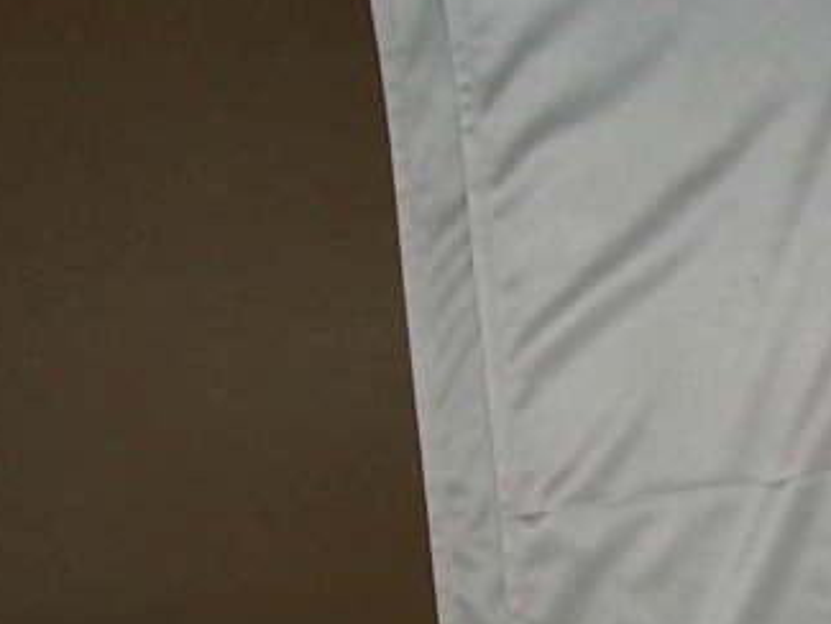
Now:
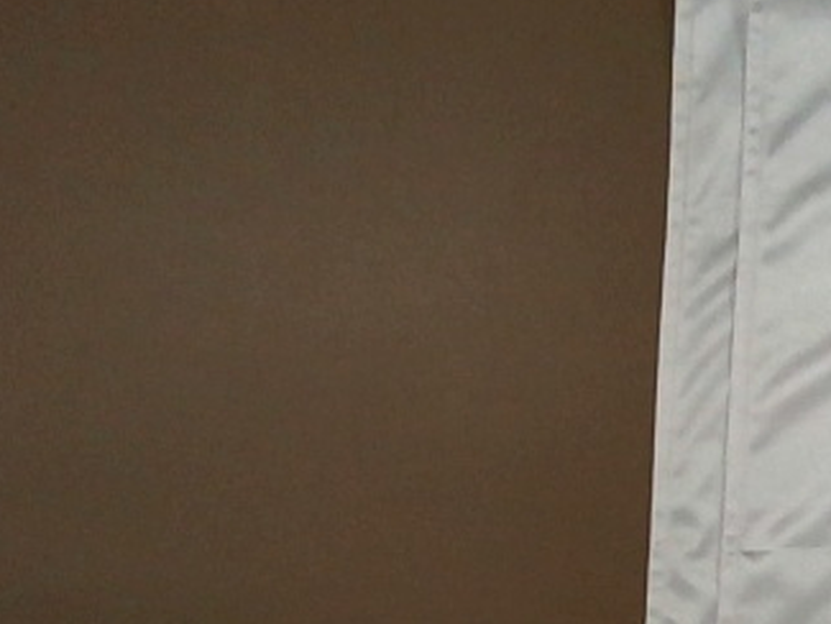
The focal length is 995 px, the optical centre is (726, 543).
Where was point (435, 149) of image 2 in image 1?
[161, 153]
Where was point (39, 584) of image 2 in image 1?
out of view
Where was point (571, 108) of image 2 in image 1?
[285, 93]
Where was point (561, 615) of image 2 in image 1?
[351, 604]
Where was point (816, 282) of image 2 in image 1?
[552, 231]
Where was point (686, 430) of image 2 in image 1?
[446, 400]
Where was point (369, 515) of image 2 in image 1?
[151, 526]
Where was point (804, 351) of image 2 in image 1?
[550, 303]
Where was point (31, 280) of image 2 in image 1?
out of view
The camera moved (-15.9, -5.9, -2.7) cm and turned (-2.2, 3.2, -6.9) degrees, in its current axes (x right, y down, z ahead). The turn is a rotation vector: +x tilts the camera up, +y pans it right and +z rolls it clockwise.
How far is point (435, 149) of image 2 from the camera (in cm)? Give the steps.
Match in image 1: (161, 153)
Lens distortion: small
Corrected for the turn = (161, 153) rotated by (2.2, -3.2, 6.9) degrees = (131, 22)
Disparity in x = 131 - 435 = -304 px
Pixels from centre = 131 - 726 = -595 px
Depth = (focal length × move right - pixels from centre × move ahead) / disparity = (995 × (-15.9) - (-595) × (-2.7)) / (-304) = (-15820.5 - 1606.5) / (-304) = -17427 / (-304) = 57.3 cm
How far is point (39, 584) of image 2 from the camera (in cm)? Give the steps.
Match in image 1: out of view, so can't triangulate
Depth by eye ≈ 60.7 cm
